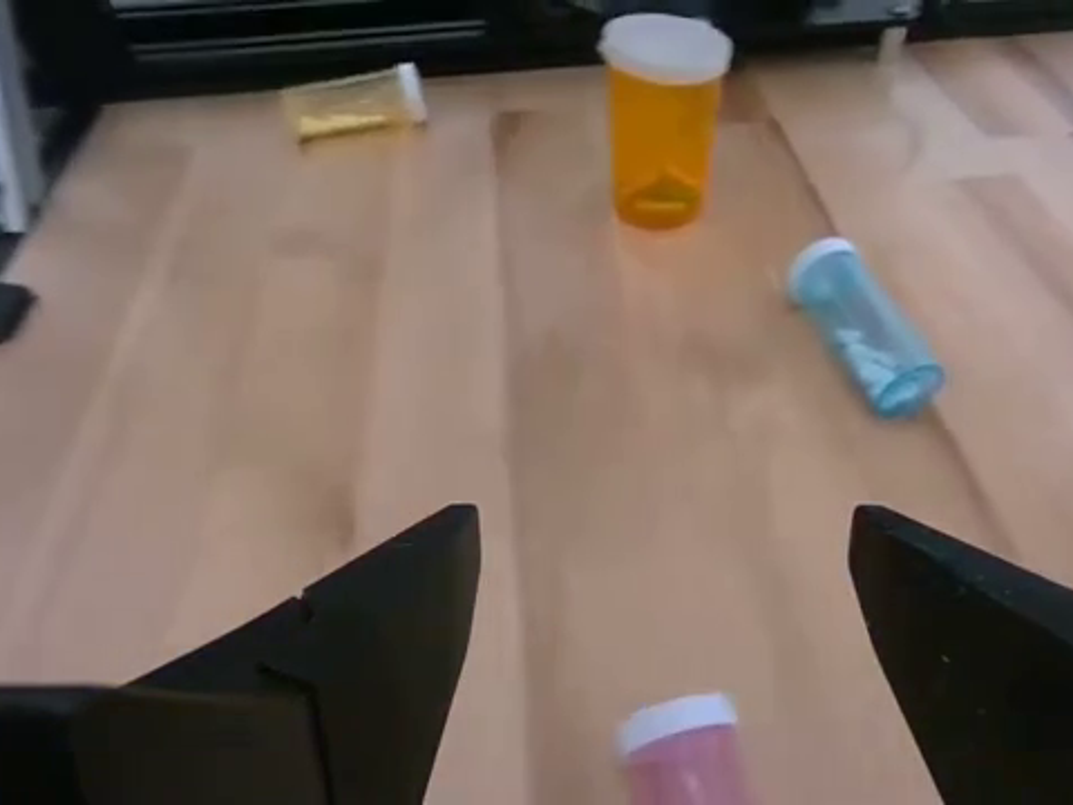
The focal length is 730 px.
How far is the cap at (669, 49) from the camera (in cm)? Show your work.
Real size ≈ 4.8 cm
Endpoints: (600, 49), (732, 49)
Size in pixels = 732 - 600 = 132 px
Distance = focal length × real size / size in pixels = 730 × 4.8 / 132 = 26.5 cm
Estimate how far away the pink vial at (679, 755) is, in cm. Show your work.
Real size ≈ 2.4 cm
Endpoints: (627, 764), (735, 747)
Size in pixels = √((735 - 627)² + (764 - 747)²) = 109 px
Distance = focal length × real size / size in pixels = 730 × 2.4 / 109 = 16.1 cm
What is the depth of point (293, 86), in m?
0.38
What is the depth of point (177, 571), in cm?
20.1
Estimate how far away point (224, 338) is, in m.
0.26
